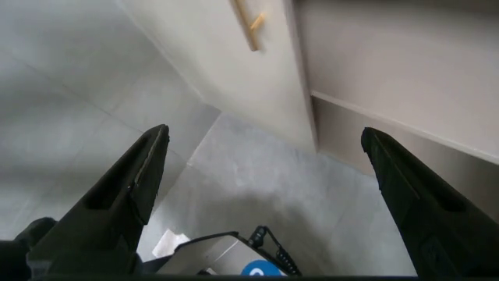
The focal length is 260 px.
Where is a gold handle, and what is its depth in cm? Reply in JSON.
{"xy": [250, 26], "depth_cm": 29.0}
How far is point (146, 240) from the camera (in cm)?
93.0
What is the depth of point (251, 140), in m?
0.934
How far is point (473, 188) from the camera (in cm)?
55.0
